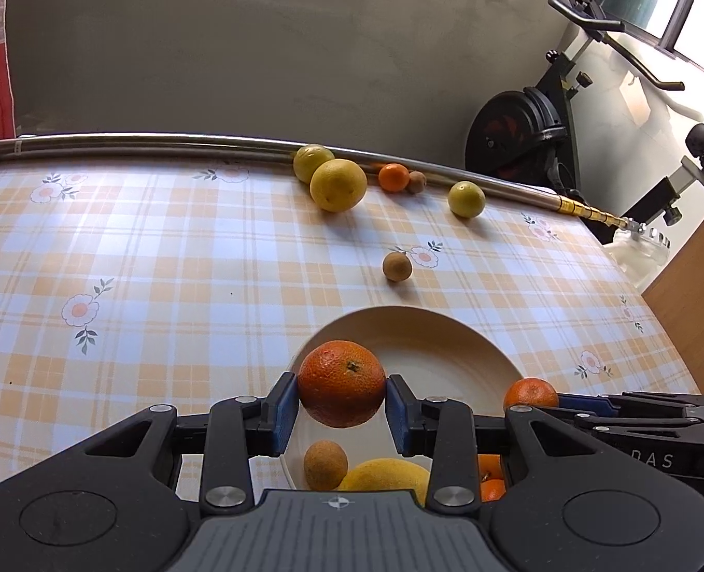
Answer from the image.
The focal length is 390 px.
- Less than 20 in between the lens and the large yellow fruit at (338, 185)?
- Yes.
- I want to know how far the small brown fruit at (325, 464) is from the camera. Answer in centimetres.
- 19.8 cm.
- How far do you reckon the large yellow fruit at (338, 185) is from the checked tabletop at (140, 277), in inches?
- 8.0 in.
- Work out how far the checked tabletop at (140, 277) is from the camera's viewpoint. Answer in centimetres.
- 27.8 cm.
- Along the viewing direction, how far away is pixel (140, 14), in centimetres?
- 92.3 cm.
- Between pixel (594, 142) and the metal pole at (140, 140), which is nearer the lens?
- The metal pole at (140, 140).
